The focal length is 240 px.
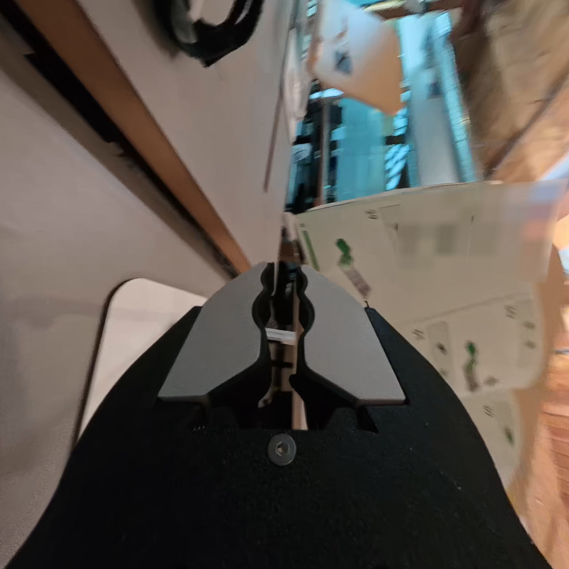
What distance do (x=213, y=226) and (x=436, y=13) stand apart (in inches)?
287.35

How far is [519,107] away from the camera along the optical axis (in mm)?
3046

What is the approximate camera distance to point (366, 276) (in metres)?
0.164

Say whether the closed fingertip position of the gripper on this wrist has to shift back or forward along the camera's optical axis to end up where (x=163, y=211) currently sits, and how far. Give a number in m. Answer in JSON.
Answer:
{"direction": "forward", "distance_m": 0.103}

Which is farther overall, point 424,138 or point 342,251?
point 424,138

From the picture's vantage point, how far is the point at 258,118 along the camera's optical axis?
38.6cm

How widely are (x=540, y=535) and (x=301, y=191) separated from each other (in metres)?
4.524

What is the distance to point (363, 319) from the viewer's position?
88 millimetres

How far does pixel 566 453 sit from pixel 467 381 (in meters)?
4.142

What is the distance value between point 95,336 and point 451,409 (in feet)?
0.726

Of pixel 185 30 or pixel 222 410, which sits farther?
pixel 185 30

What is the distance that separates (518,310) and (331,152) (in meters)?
5.609

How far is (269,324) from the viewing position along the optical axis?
84.08 inches

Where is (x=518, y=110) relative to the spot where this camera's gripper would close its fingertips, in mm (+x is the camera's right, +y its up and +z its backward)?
(2983, 2214, -2901)

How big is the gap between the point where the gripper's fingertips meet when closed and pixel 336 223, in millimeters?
63

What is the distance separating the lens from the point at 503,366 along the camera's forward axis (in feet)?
0.601

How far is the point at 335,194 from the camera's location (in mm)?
4835

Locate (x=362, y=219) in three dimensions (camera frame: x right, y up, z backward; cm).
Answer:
(5.9, 4.9, -18.1)

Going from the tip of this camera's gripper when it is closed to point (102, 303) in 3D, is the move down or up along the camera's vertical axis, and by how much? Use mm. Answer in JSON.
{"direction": "down", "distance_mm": 25}

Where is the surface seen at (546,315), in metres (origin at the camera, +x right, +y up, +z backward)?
(0.223, -0.026, -0.203)

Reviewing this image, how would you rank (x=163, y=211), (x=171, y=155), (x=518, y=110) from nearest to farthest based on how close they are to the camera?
(x=171, y=155)
(x=163, y=211)
(x=518, y=110)

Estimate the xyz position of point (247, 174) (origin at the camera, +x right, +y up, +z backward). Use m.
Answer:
(-0.053, 0.159, -0.348)

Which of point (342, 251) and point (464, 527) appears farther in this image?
point (342, 251)

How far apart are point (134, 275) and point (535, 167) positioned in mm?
4150

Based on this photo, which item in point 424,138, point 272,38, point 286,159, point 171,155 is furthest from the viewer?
point 424,138

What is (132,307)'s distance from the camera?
20.8cm

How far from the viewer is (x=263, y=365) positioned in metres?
0.071
